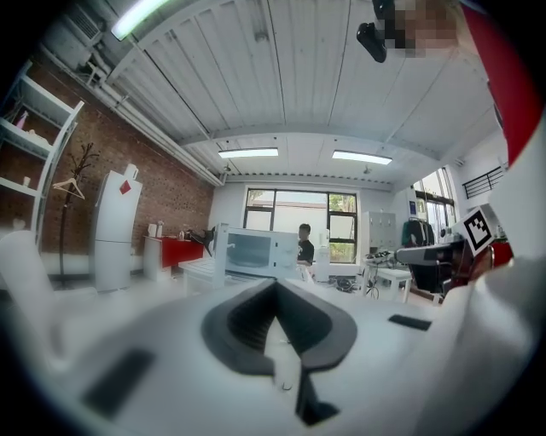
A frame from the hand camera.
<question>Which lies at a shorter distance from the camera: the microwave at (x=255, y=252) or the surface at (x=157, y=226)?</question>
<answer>microwave at (x=255, y=252)</answer>
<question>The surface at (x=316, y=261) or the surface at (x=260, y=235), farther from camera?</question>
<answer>surface at (x=316, y=261)</answer>
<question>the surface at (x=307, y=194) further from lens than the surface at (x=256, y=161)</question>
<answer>Yes.</answer>
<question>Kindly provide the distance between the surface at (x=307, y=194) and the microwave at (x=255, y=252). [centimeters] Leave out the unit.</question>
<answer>350</answer>
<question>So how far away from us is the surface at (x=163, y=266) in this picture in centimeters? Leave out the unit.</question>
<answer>172</answer>
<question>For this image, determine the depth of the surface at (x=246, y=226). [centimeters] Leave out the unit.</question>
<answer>392</answer>
